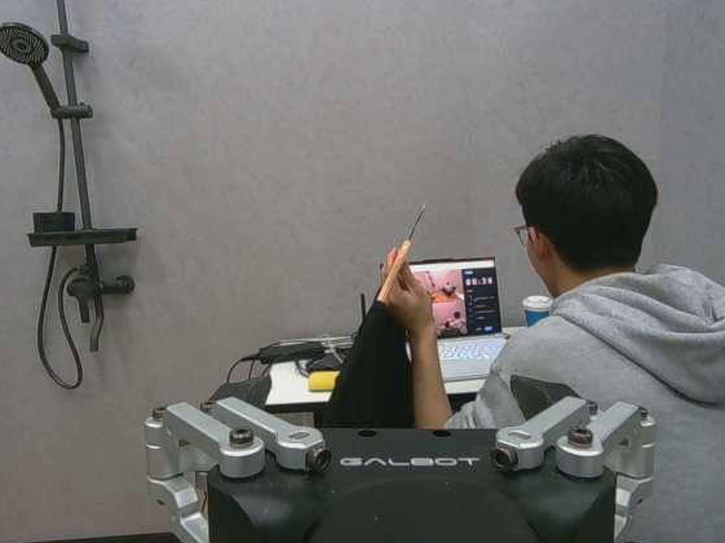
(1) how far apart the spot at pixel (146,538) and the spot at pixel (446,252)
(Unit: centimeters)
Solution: 144.1 cm
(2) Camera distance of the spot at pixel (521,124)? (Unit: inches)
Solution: 63.2 in
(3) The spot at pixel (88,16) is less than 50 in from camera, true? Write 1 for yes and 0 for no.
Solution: 0
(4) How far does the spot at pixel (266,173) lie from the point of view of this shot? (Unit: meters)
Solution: 1.596 m
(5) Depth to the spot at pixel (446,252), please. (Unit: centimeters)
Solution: 166.1 cm
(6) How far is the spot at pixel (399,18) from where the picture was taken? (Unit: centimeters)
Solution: 153.9 cm
